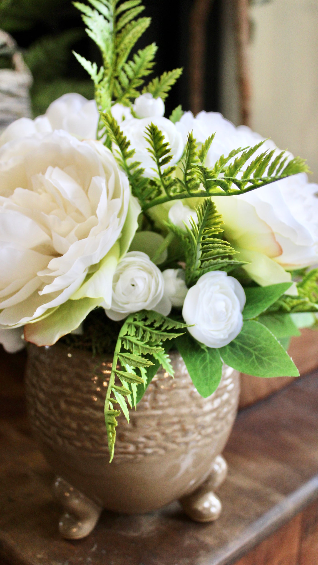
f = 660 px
Q1. What's the depth to the green leaf located at column 204, row 243 in inches? Just the number.
A1. 15.7

Q2. Distance between the white flower located at column 214, row 309 and the green fern stem located at column 110, row 387 please
[inches] Just the number.
A2. 3.1

Q3. Of the fern frond located at column 135, row 362 and the textured ceramic vase located at column 141, row 444, which has the smaller depth?
A3. fern frond

Q4. What is the distance between the camera and the green fern stem located at column 110, row 387 in inches? Just the number.
A4. 14.9

